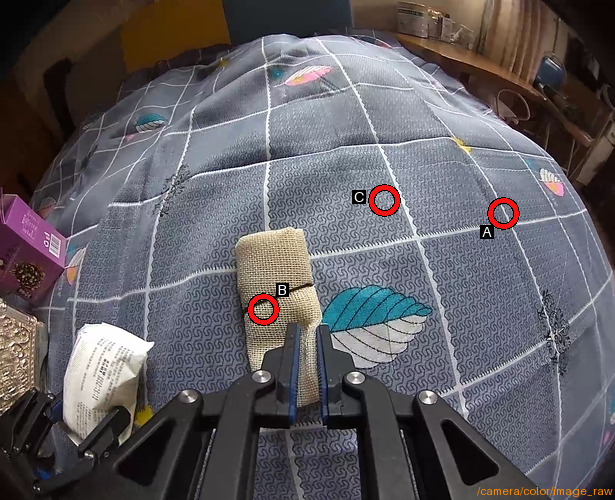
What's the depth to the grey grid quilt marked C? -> About 6.7 inches.
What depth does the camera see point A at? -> About 6.1 inches.
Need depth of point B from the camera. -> About 5.1 inches.
